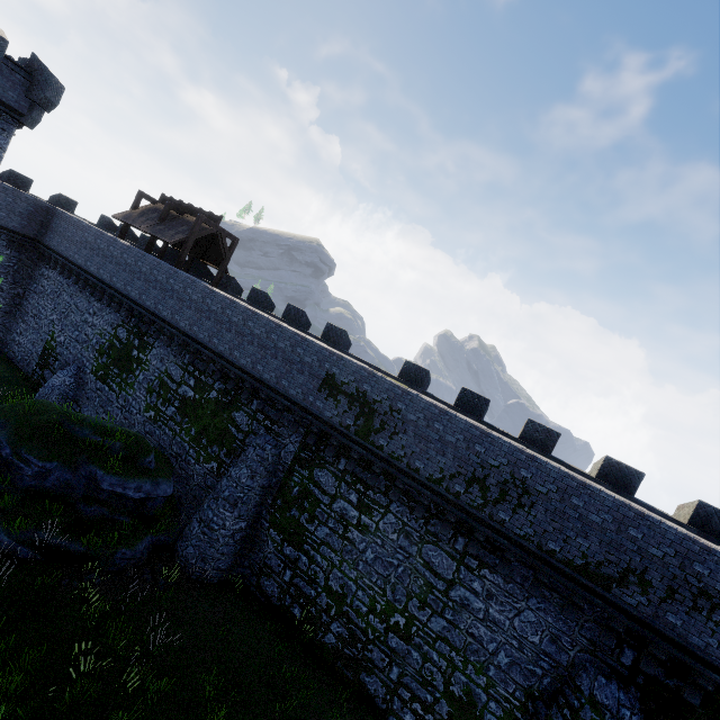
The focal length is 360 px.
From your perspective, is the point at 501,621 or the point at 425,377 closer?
the point at 501,621

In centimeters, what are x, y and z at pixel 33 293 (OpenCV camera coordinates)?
(-2267, -464, 2497)

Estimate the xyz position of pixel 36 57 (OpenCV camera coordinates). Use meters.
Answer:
(-17.51, -16.35, 19.48)

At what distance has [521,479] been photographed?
1117cm

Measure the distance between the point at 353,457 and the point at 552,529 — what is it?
6764 millimetres

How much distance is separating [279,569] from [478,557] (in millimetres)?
7879

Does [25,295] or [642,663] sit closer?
[642,663]

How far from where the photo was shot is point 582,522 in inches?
410

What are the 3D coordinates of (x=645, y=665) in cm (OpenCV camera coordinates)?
(765, 819, 966)

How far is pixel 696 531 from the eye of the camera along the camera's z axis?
12.4 m

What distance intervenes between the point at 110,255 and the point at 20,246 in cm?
930

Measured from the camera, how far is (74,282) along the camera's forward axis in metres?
22.9

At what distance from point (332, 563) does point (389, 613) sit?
2624 mm

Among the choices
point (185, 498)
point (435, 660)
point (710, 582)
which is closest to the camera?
point (710, 582)

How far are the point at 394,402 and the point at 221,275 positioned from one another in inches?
608

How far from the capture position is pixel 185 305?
59.6ft

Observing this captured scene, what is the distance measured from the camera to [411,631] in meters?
12.2

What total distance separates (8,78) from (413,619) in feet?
104

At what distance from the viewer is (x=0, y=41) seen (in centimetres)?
1788

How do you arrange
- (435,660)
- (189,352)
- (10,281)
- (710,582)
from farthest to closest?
1. (10,281)
2. (189,352)
3. (435,660)
4. (710,582)

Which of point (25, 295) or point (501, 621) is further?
point (25, 295)

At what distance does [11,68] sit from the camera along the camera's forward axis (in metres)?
18.8

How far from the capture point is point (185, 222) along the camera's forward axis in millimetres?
21500
